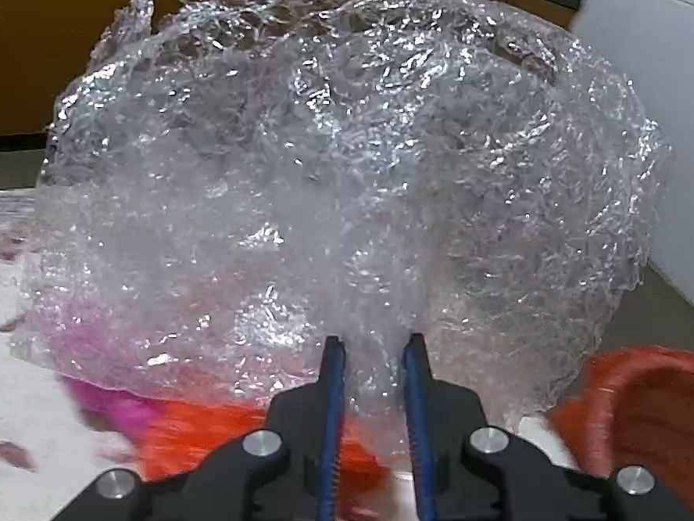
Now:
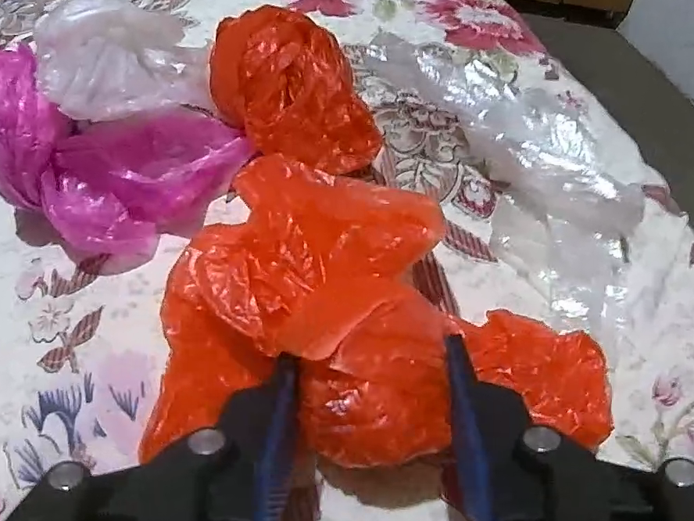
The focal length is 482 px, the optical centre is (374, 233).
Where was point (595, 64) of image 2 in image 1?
hidden
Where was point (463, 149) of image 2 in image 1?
hidden
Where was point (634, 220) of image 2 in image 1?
hidden
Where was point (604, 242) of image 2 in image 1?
hidden
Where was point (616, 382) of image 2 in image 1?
hidden
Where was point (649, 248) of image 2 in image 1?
hidden
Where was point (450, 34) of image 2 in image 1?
hidden
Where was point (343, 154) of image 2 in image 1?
hidden
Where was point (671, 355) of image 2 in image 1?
hidden
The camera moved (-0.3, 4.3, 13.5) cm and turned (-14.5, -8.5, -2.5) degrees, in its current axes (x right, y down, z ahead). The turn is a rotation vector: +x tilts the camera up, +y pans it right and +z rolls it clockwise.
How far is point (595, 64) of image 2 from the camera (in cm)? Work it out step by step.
Same point in image 1: hidden, so can't triangulate
Depth by eye ≈ 150.2 cm
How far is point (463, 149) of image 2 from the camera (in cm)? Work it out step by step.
Same point in image 1: hidden, so can't triangulate
Depth by eye ≈ 22.0 cm
